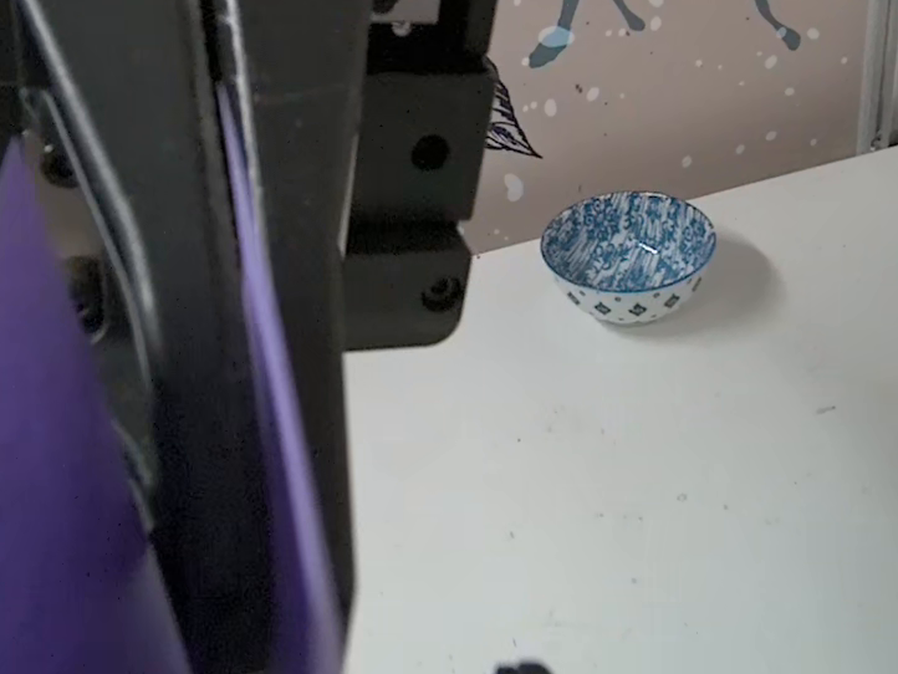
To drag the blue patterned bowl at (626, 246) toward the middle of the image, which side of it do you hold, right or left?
Left.

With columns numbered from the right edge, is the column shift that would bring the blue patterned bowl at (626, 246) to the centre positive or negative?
Positive.

